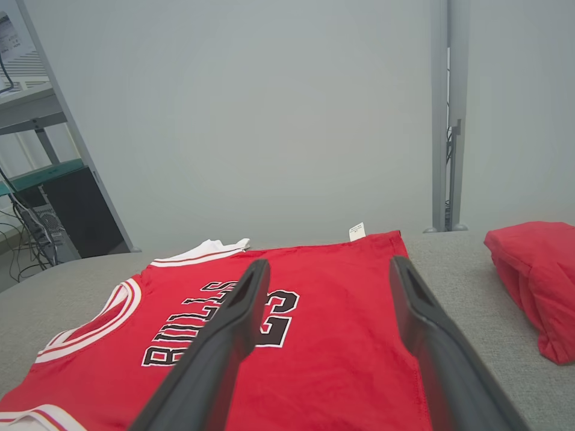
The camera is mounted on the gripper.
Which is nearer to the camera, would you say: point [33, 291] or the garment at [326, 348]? the garment at [326, 348]
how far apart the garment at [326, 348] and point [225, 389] 0.221 m
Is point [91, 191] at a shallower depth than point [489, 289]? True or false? false
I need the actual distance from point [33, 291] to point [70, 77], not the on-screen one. 0.594 m
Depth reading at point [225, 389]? 0.069 m
